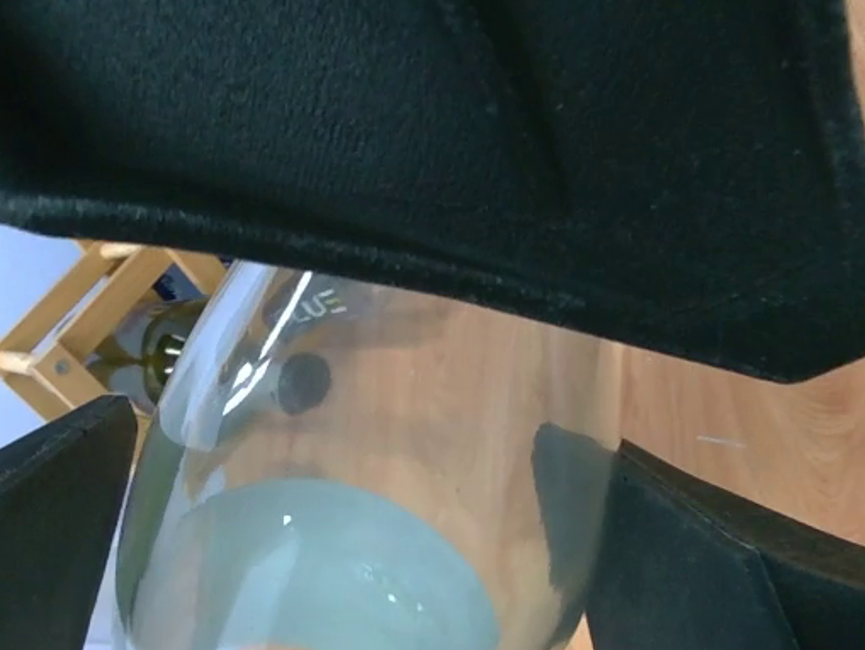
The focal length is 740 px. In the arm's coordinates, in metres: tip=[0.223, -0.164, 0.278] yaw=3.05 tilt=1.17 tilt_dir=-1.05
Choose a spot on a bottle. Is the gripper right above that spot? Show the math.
Bottle: pixel (398, 601)
Going straight down, the gripper lands at: (853, 375)
Gap right in the picture ≈ 0.040 m (measured parallel to the ground, though from here the point appears left of the landing spot)
Gap up in the picture ≈ -0.020 m
Picture right, in the arm's axes = (cos(yaw), sin(yaw)) = (cos(3.05), sin(3.05)) = (-0.996, 0.091)
Picture up, in the arm's axes = (-sin(yaw), cos(yaw)) = (-0.091, -0.996)
Move = gap right · picture right + gap up · picture up = 0.040 · (-0.996, 0.091) + (-0.020) · (-0.091, -0.996) = (-0.038, 0.024) m
Goal = tip + move = (0.223, -0.164) + (-0.038, 0.024) = (0.185, -0.140) m
Distance to move = √((-0.038)² + 0.024²) = 0.045 m
Lined up (within 0.02 m)? 0.045 ≥ 0.02, so no
